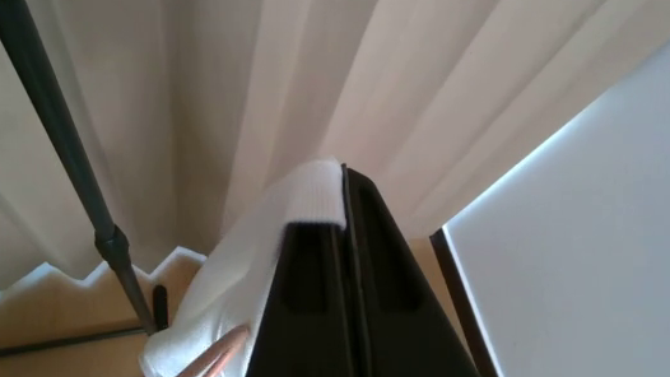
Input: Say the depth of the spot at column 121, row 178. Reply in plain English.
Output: The image puts the spot at column 121, row 178 at a depth of 767 mm.
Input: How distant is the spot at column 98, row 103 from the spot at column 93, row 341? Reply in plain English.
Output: The spot at column 93, row 341 and the spot at column 98, row 103 sit about 816 mm from each other.
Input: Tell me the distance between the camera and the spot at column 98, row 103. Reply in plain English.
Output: The estimated depth of the spot at column 98, row 103 from the camera is 593 mm.
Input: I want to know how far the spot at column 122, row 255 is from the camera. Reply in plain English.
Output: The camera depth at the spot at column 122, row 255 is 486 mm.
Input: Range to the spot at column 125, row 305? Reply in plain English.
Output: From the viewpoint of this photo, the spot at column 125, row 305 is 1169 mm away.
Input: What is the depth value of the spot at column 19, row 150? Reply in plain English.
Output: The camera is separated from the spot at column 19, row 150 by 687 mm.
